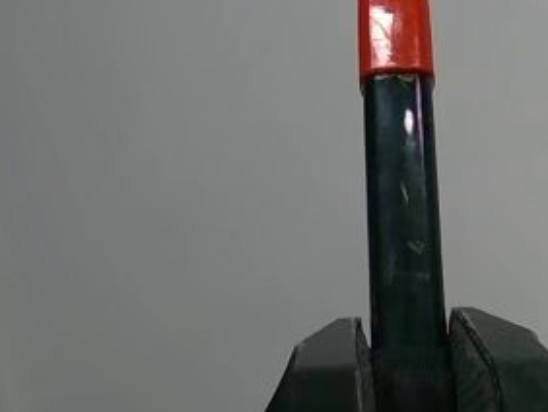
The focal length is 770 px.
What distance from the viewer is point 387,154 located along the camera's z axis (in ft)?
0.326

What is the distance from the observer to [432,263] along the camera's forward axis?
3.65 inches

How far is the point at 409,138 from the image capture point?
0.326 feet

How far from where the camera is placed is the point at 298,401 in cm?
7.5

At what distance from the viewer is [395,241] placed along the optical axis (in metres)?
0.094

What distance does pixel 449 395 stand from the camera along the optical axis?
83 mm
